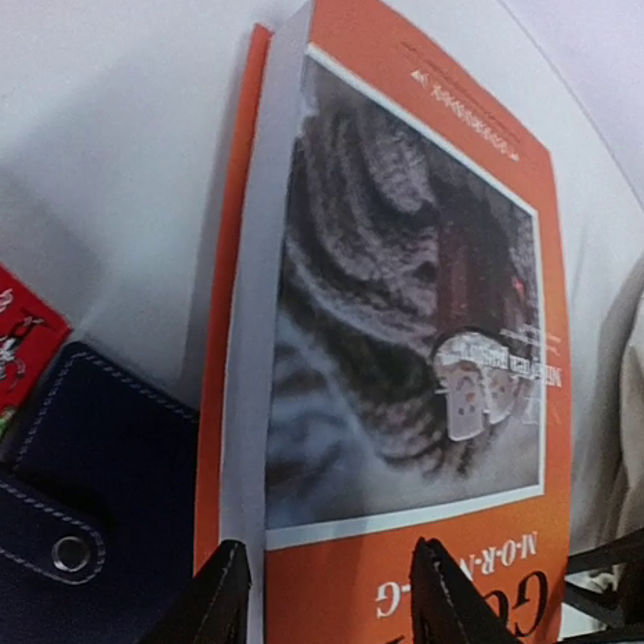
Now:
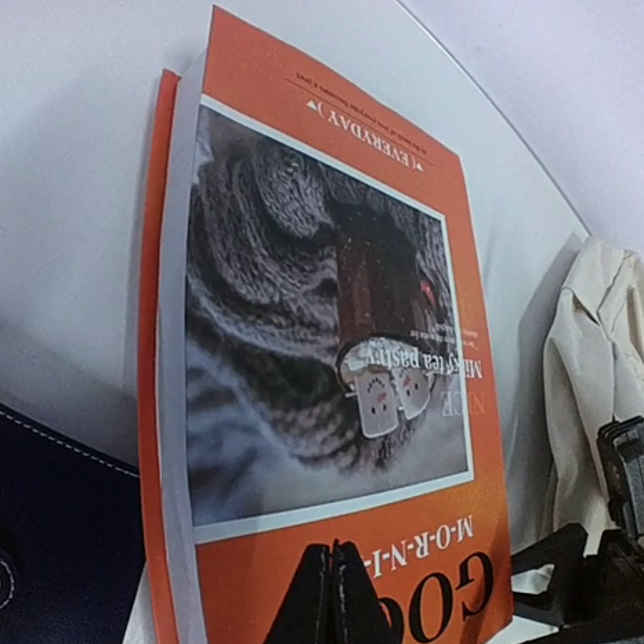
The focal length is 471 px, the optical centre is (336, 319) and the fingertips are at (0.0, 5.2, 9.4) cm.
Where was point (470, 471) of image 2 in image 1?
[540, 485]
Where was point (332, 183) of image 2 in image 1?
[435, 159]
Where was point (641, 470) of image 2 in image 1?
out of view
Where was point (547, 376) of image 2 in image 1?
[625, 386]
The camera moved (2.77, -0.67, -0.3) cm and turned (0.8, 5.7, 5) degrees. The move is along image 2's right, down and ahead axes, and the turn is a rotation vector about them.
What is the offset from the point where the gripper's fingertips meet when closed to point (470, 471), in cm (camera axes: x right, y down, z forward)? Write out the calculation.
Same point in image 1: (540, 485)
Lens distortion: too large to triangulate
Depth by eye ≈ 20.6 cm
Right of the camera ≈ 6.3 cm
Down from the camera ≈ 7.1 cm
Offset = (right, down, depth) − fingertips = (6.3, 7.1, 20.6) − (0.0, 5.2, 9.4) = (6.3, 1.9, 11.2) cm
Between the fingers? no
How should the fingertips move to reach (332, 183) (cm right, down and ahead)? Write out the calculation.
Same point in image 1: (435, 159)
Lens distortion: too large to triangulate
Depth by eye ≈ 18.0 cm
Right of the camera = (x − centre x) × depth ÷ focal length = (332 − 336) × 18.0 ÷ 471 = -0.2 cm
Down from the camera = (y − centre y) × depth ÷ focal length = (183 − 319) × 18.0 ÷ 471 = -5.2 cm
Offset = (right, down, depth) − fingertips = (-0.2, -5.2, 18.0) − (0.0, 5.2, 9.4) = (-0.2, -10.4, 8.6) cm
Between the fingers? no
